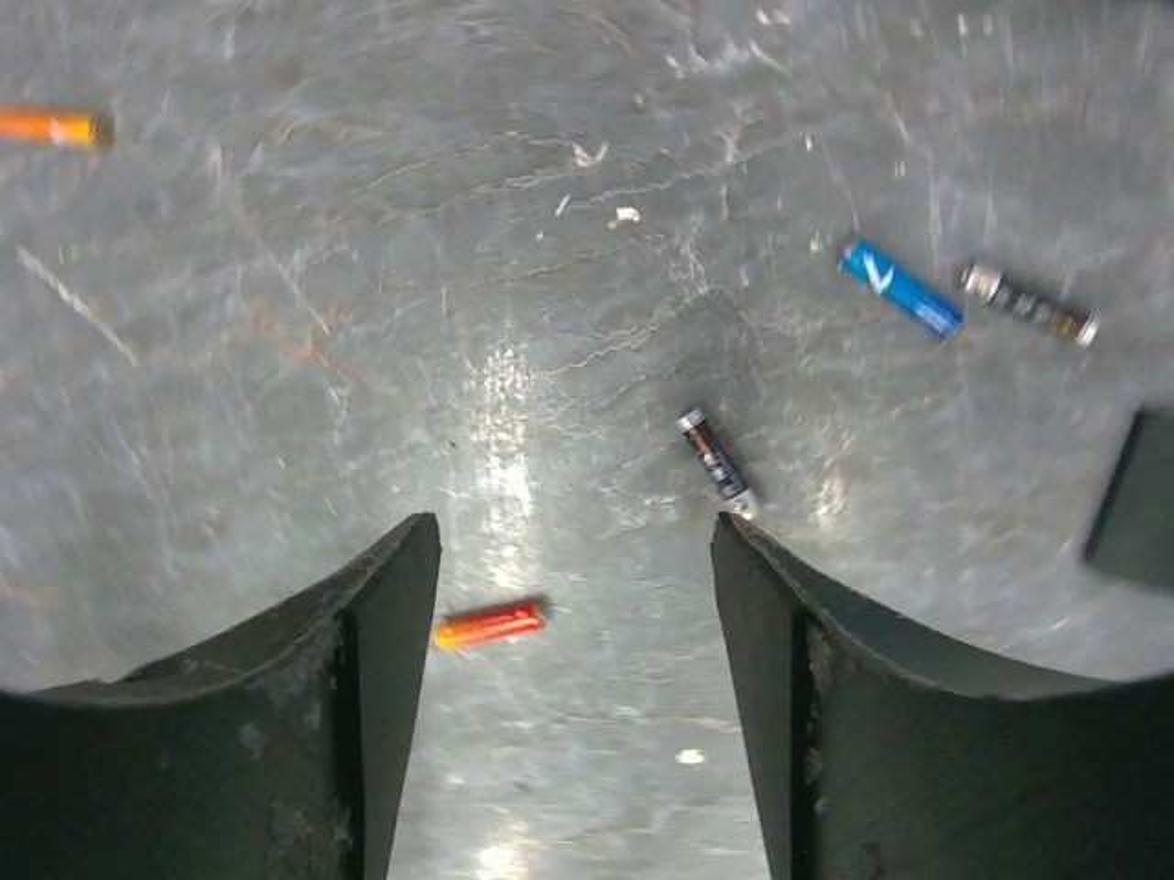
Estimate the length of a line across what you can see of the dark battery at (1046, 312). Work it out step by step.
Physical size ≈ 4.4 cm
Endpoints: (961, 271), (1093, 335)
Apparent size = √((1093 − 961)² + (335 − 271)²) = 147 px
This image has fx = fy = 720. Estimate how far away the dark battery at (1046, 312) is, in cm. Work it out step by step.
Distance from the camera = focal length × physical size ÷ apparent size = 720 × 4.4 ÷ 147 = 21.6 cm
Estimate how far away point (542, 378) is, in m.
0.26
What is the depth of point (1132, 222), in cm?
22.0
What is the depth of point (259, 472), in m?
0.29
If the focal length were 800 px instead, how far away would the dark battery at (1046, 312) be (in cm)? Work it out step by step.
Distance from the camera = focal length × physical size ÷ apparent size = 800 × 4.4 ÷ 147 = 23.9 cm
